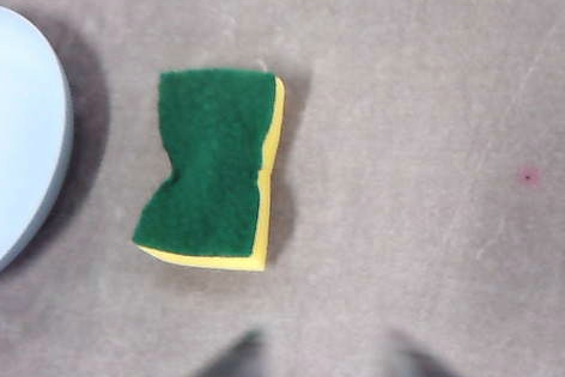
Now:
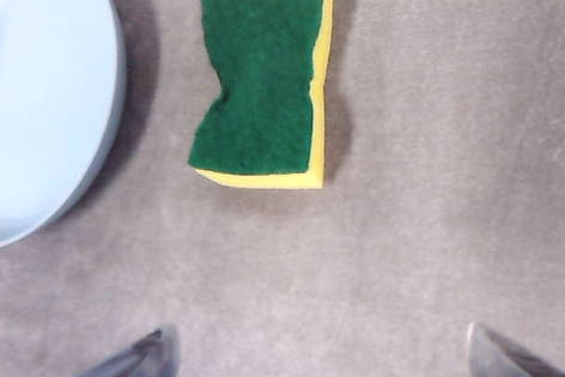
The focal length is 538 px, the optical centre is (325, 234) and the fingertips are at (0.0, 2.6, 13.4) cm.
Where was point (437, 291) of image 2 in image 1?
out of view
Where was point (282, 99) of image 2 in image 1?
[231, 186]
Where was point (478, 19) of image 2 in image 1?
[413, 128]
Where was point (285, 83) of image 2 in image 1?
[235, 171]
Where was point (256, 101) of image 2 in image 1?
[206, 186]
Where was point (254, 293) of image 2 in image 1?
[188, 372]
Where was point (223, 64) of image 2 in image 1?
[175, 148]
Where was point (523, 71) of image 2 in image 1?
[452, 177]
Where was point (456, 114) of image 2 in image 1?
[392, 210]
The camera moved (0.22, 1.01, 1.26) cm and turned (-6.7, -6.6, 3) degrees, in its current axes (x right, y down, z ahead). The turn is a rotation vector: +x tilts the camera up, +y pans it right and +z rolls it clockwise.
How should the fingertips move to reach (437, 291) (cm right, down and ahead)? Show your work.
In image 1: out of view, so can't triangulate
Depth ≈ 25.6 cm
Right of the camera = (x − centre x) × depth ÷ focal length = (437 − 325) × 25.6 ÷ 538 = 5.3 cm
Down from the camera = (y − centre y) × depth ÷ focal length = (291 − 234) × 25.6 ÷ 538 = 2.7 cm
From the fingertips = (right, down, depth) − fingertips = (5.3, 2.7, 25.6) − (0.0, 2.6, 13.4) = (5.3, 0.1, 12.2) cm
If I closed now, would that point be between the fingertips? no
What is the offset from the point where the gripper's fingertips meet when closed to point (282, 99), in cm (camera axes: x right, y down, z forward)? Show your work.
In image 1: (231, 186)
Lens distortion: small
Corrected for the turn = (231, 186) rotated by (6.7, 6.6, -3) degrees = (289, 126)
Disparity in y = 126 − 99 = 27 px
Pixels from centre = 126 − 234 = -108 px
Depth = (focal length × move down − pixels from centre × move ahead) ÷ disparity = (538 × 1.01 − (-108) × 1.26) ÷ 27 = (543.38 − (-136.08)) ÷ 27 = 679.46 ÷ 27 = 25.2 cm
Right of the camera = (x − centre x) × depth ÷ focal length = (282 − 325) × 25.2 ÷ 538 = -2.0 cm
Down from the camera = (y − centre y) × depth ÷ focal length = (99 − 234) × 25.2 ÷ 538 = -6.3 cm
From the fingertips = (right, down, depth) − fingertips = (-2.0, -6.3, 25.2) − (0.0, 2.6, 13.4) = (-2.0, -8.9, 11.8) cm
If I closed now, would that point be between the fingertips? no
